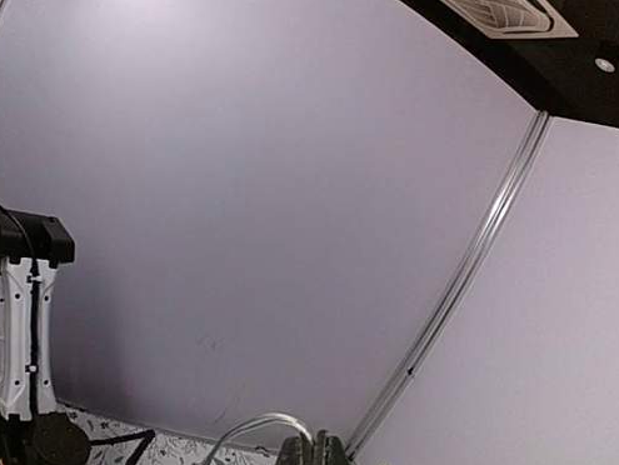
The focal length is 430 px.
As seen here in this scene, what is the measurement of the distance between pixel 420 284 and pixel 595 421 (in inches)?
18.19

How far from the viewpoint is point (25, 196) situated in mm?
607

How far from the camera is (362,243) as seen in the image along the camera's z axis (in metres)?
0.813

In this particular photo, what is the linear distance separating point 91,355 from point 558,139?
104.0cm

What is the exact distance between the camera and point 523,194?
827 millimetres

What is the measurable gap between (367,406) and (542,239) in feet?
1.827

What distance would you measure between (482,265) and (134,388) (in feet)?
2.542

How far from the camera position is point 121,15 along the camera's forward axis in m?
0.565

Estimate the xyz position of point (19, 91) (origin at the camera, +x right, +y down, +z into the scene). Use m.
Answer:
(-0.466, -0.227, 0.552)

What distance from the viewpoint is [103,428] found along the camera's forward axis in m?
0.681

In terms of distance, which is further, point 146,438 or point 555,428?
point 146,438

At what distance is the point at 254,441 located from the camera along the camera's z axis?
90.3 centimetres

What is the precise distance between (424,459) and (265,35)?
87.3 centimetres

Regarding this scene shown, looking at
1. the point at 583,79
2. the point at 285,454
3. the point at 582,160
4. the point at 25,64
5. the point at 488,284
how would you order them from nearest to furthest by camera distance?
the point at 285,454, the point at 25,64, the point at 582,160, the point at 488,284, the point at 583,79

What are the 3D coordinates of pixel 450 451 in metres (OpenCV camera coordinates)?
(0.282, 0.437, 0.743)

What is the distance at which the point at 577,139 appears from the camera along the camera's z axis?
2.398 ft

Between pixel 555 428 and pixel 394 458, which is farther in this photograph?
pixel 394 458

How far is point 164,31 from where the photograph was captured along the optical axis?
23.41 inches

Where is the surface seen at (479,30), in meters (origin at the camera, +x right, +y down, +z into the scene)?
(1.342, -1.594, 2.932)

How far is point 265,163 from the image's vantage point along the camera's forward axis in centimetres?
71.1

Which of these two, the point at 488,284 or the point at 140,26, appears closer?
the point at 140,26

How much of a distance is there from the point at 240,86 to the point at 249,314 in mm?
414

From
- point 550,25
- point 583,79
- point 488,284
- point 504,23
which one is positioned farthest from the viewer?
point 583,79
